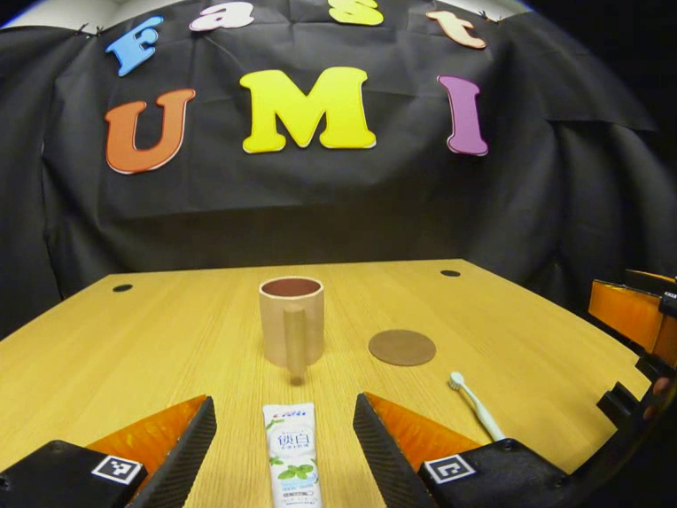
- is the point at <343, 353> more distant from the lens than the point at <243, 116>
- no
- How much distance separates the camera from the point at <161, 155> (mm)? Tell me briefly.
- Looks like 586 mm.
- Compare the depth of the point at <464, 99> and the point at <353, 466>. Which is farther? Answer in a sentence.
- It would be the point at <464, 99>.
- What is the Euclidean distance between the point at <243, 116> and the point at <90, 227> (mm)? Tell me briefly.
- 542 mm or so.
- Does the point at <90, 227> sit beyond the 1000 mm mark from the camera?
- no
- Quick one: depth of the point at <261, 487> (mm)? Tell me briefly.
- Close to 124 mm.
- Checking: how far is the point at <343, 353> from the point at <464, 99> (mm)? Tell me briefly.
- ~792 mm
